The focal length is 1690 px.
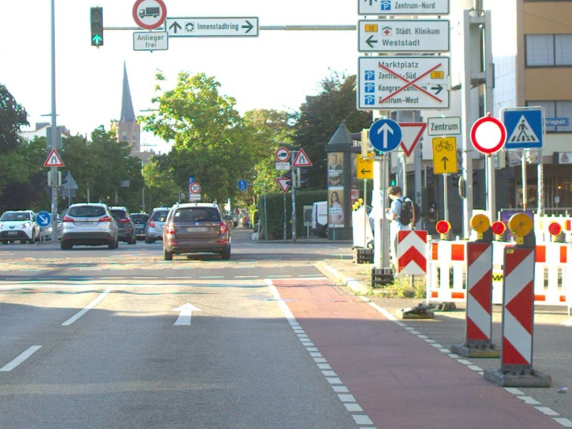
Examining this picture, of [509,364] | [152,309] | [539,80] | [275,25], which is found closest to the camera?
[509,364]

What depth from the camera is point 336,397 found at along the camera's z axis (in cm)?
1385

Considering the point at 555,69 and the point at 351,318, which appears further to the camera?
the point at 555,69

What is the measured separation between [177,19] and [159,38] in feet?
1.80

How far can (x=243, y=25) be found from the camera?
3534 centimetres

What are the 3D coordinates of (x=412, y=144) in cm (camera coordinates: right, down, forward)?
(224, -123, 2990)

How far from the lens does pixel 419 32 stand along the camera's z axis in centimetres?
3530

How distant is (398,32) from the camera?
35.3 meters

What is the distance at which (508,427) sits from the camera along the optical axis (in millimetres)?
12029

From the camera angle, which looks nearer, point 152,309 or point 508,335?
point 508,335

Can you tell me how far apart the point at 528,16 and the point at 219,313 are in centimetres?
5071

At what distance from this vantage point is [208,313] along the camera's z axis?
24586 millimetres

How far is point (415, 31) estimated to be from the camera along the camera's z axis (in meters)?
35.4

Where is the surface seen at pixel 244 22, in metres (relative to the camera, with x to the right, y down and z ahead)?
(-0.86, -3.99, 35.32)

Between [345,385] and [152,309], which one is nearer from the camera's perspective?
[345,385]

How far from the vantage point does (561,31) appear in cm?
7275

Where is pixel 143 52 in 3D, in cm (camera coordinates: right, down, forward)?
(-296, -334, 3499)

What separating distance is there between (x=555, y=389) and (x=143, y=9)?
70.8ft

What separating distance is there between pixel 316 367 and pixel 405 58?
19597mm

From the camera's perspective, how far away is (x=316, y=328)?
2179 cm

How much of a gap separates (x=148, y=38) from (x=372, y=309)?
11.3m

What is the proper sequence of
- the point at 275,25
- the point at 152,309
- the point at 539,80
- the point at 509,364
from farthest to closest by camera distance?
the point at 539,80, the point at 275,25, the point at 152,309, the point at 509,364

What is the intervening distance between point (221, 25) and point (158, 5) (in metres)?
1.38
